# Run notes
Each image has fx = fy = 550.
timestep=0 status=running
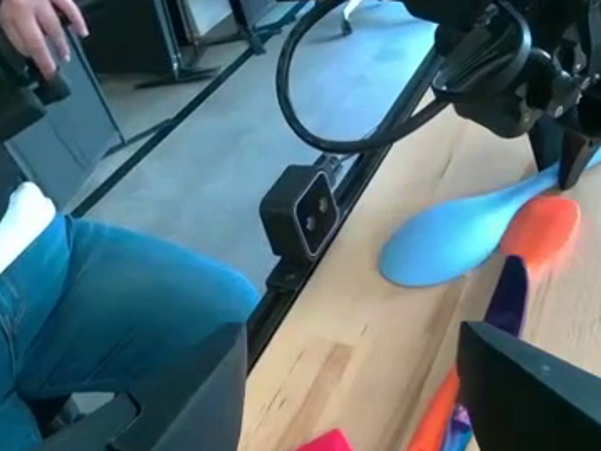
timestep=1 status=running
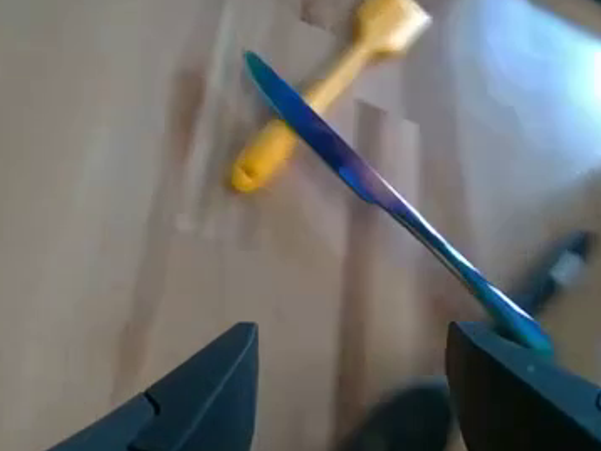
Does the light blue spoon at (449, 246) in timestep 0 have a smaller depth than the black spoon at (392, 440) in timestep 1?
no

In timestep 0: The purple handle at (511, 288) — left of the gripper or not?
no

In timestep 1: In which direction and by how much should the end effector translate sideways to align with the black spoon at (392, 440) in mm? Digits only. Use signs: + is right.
+26

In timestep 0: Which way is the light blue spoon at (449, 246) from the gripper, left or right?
right

